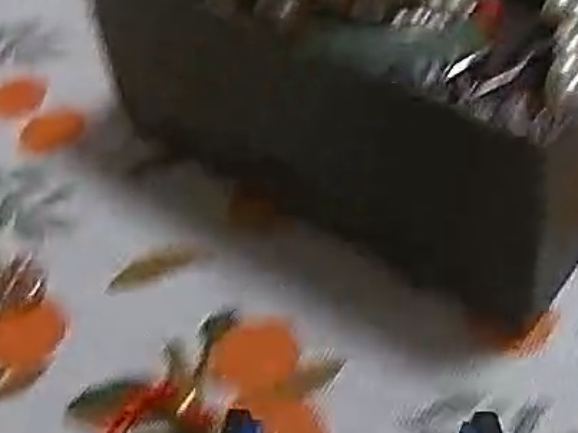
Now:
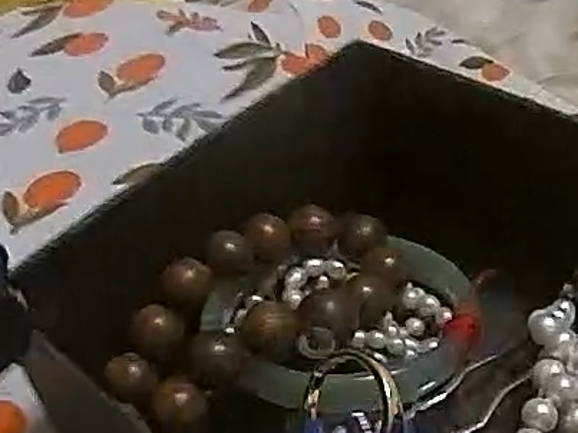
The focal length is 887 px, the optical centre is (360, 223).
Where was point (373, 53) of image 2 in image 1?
out of view
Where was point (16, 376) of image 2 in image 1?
[71, 90]
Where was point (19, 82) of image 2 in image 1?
out of view
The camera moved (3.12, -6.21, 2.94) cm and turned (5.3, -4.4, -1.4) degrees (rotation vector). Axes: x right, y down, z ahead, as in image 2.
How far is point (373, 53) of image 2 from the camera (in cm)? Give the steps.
Same point in image 1: out of view, so can't triangulate
Estimated depth ≈ 24.5 cm
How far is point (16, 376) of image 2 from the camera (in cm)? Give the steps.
Same point in image 1: (71, 90)
Lens distortion: too large to triangulate
Estimated depth ≈ 23.9 cm
